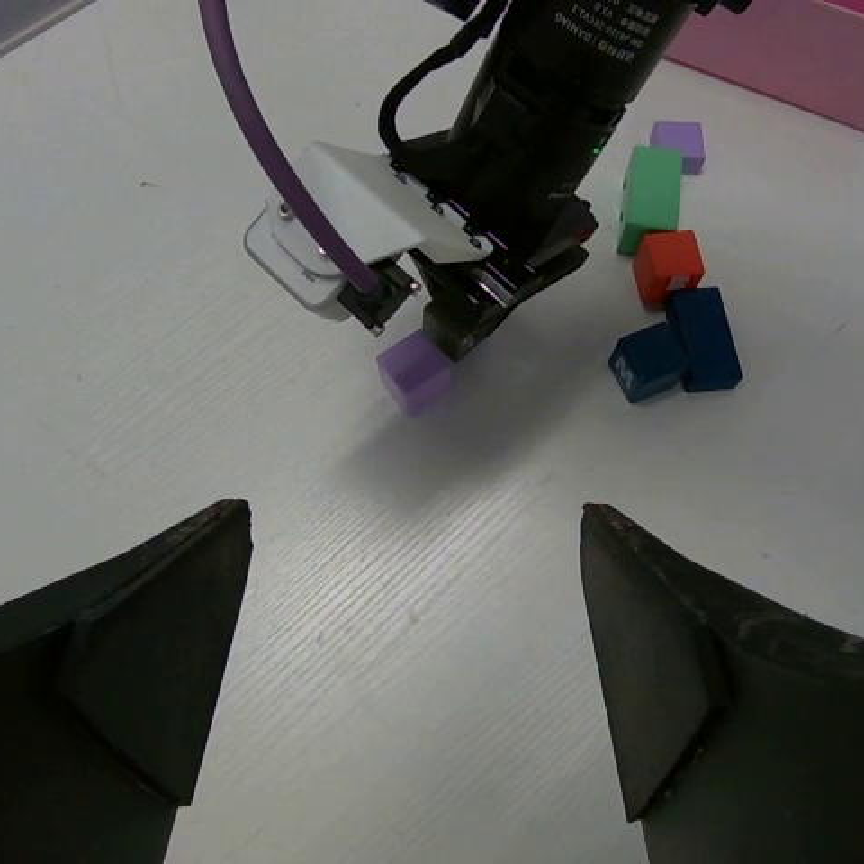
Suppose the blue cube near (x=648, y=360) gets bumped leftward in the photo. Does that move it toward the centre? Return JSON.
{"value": "yes"}
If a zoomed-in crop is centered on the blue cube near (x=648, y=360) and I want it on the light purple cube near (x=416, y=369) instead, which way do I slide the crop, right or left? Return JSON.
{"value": "left"}
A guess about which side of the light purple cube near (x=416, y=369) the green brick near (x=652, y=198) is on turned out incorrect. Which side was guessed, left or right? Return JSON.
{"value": "left"}
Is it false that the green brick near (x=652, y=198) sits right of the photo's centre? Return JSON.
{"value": "no"}
